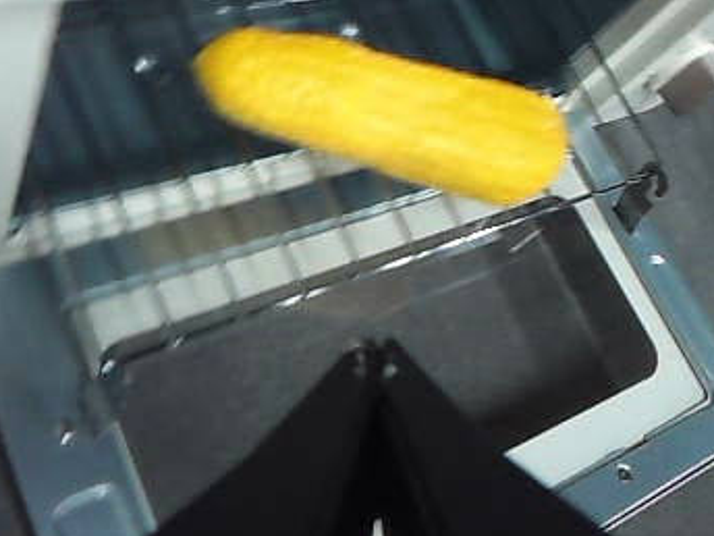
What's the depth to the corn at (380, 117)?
28.0 centimetres
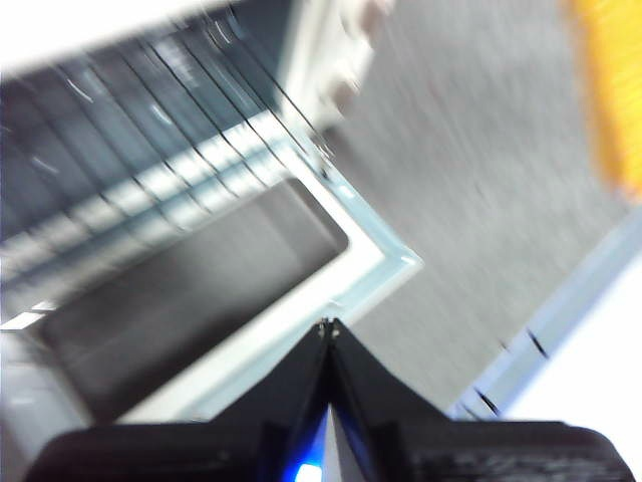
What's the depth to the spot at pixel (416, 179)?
47.1 centimetres
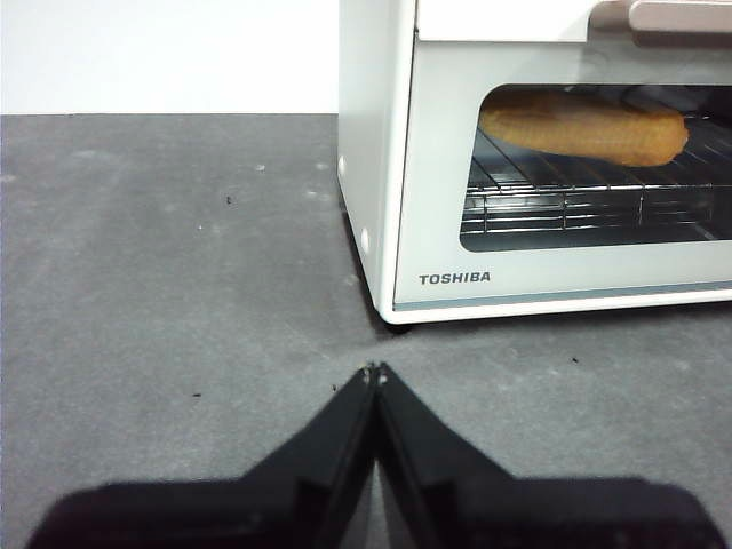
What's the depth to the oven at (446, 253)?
27.6 centimetres
